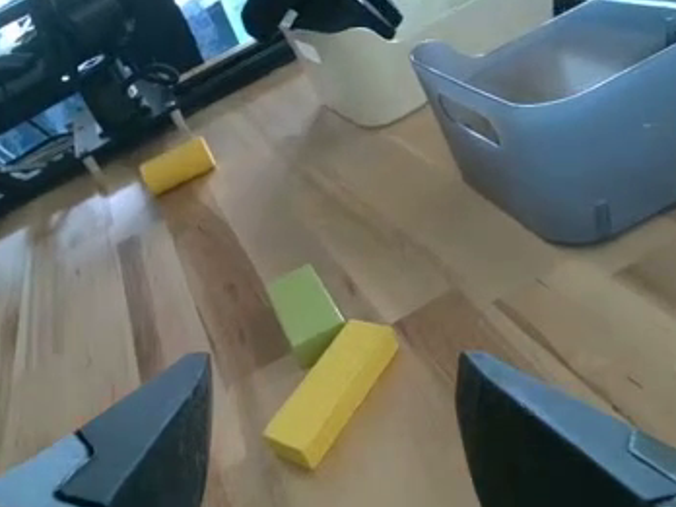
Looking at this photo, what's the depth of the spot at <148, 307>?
41.0 cm.

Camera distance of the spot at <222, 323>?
36.7 cm.

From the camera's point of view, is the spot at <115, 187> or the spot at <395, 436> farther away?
The spot at <115, 187>.

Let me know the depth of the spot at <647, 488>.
6.5 cm.

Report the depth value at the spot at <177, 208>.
52.1 cm.

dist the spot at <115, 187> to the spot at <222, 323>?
31.0 cm.

